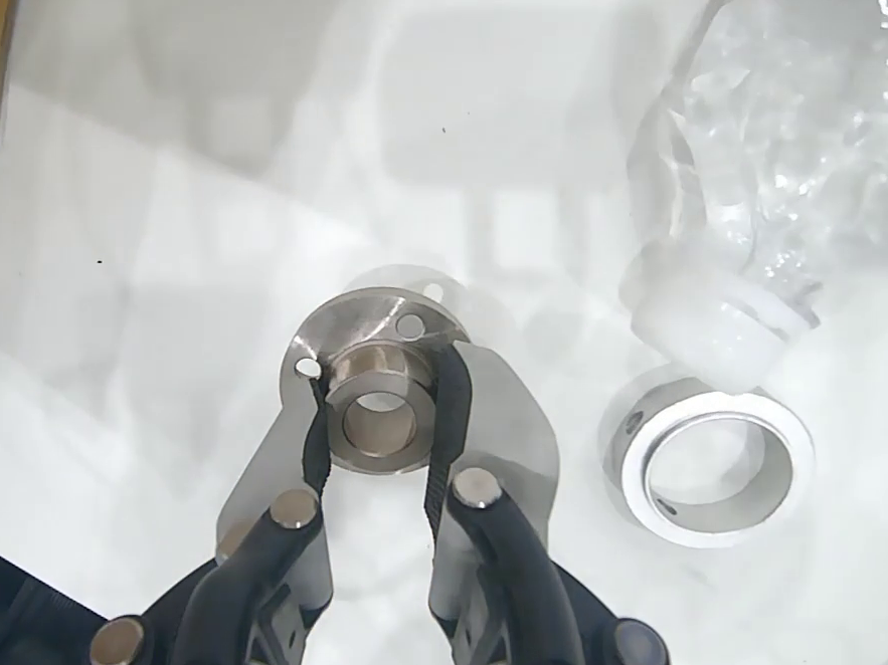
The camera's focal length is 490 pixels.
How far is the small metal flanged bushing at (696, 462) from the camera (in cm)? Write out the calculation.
Real size ≈ 5.0 cm
Edges: (615, 447), (809, 485)
Apparent size = √((809 - 615)² + (485 - 447)²) = 198 px
Distance from the camera = focal length · real size / apparent size = 490 · 5.0 / 198 = 12.4 cm
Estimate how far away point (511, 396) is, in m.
0.106
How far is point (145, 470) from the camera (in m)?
0.197
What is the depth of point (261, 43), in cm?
13.7
